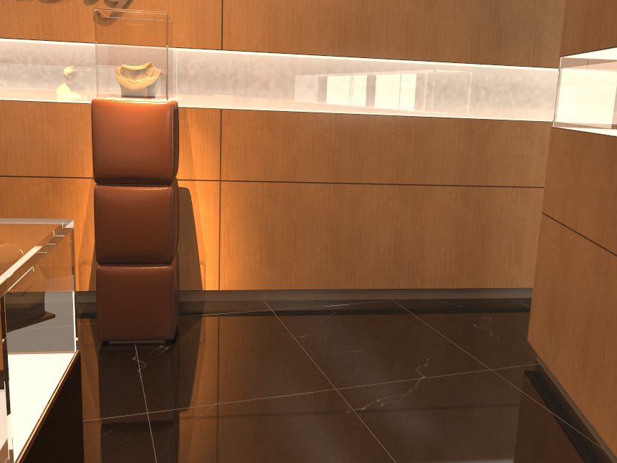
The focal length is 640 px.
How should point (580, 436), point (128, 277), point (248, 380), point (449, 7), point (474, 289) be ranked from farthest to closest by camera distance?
point (474, 289) → point (449, 7) → point (128, 277) → point (248, 380) → point (580, 436)

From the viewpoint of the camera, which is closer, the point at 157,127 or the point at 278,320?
the point at 157,127

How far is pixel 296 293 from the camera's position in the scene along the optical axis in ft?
16.2

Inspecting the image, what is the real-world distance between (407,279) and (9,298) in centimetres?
403

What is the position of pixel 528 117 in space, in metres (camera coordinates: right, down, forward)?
(1.70, -0.88, 4.85)

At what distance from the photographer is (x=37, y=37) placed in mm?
4254

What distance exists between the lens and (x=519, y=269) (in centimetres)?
511

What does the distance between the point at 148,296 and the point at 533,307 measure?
2369mm

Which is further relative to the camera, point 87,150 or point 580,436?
point 87,150

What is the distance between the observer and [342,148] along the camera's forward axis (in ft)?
15.4

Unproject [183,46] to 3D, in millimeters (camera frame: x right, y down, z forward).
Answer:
(-861, -1280, 4393)

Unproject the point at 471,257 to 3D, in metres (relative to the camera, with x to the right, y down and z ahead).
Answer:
(1.29, 0.21, 5.03)

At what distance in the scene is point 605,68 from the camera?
3.01 metres

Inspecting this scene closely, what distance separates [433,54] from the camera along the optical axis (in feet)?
15.2

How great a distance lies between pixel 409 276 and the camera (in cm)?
499

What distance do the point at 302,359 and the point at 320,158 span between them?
156cm

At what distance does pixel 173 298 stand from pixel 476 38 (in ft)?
9.41

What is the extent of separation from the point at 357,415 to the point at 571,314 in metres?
1.23

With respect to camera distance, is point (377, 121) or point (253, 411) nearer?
point (253, 411)

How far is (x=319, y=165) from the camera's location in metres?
4.70

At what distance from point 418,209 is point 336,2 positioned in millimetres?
1645

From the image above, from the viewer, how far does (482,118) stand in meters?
4.80

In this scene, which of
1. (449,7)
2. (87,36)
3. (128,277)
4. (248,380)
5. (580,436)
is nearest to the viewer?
(580,436)
